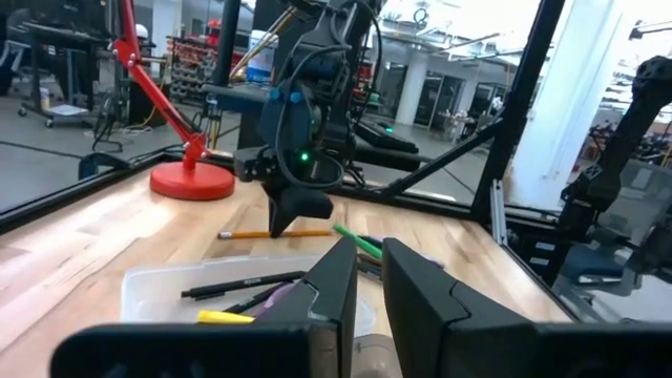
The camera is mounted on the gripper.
The extra depth of the green pen near (370, 248) over the surface at (113, 239) is 10.7cm.
Checking the surface at (227, 254) against the surface at (247, 297), the farther from the camera turns out to be the surface at (227, 254).
The distance from the camera to the surface at (416, 298) is 7.3cm.
